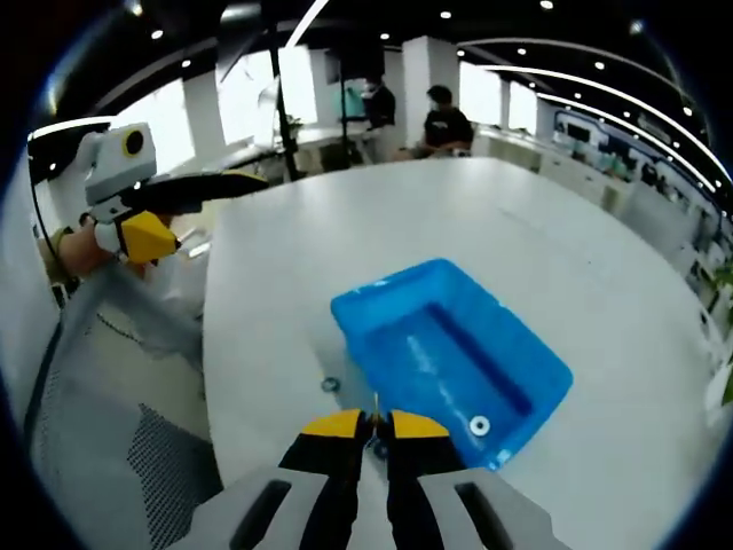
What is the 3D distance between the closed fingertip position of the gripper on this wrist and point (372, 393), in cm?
6.6

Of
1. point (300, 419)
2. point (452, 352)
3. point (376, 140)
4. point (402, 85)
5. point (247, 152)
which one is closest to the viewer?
point (300, 419)

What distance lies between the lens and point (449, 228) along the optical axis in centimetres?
38.7

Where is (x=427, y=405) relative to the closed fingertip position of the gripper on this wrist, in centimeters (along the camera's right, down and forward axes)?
(4.1, 2.8, 4.9)

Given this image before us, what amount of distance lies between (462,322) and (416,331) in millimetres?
47

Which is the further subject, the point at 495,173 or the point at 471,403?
the point at 495,173

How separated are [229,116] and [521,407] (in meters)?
4.439

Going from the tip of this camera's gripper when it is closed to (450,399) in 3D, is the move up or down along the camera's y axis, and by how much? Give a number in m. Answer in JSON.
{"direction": "down", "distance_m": 0.025}

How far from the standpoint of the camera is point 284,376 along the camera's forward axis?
0.201 m

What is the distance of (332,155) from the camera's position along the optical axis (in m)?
2.248

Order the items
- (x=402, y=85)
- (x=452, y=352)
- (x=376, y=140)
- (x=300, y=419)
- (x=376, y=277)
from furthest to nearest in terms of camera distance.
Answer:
1. (x=402, y=85)
2. (x=376, y=140)
3. (x=376, y=277)
4. (x=452, y=352)
5. (x=300, y=419)

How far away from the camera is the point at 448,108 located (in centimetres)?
157.9

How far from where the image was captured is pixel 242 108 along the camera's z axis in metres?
2.585

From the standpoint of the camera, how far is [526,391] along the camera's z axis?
164 mm

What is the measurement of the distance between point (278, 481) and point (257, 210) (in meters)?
0.576

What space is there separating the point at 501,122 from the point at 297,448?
622.9 cm

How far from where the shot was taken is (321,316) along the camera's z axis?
0.254 meters

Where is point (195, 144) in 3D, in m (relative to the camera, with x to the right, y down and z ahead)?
(-2.827, -2.358, 2.570)

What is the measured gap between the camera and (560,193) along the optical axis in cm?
61.3

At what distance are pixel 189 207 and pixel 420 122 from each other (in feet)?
13.092

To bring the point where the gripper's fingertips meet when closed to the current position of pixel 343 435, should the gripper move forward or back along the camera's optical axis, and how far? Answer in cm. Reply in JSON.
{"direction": "back", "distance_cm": 4.9}

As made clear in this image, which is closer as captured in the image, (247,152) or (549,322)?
(549,322)

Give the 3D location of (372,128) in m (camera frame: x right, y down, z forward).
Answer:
(0.010, -1.505, 1.876)

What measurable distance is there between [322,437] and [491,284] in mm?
272

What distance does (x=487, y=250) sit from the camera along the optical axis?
13.26 inches

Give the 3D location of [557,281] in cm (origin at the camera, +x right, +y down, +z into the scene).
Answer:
(27.1, -1.6, 27.9)

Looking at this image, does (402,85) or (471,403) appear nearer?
(471,403)
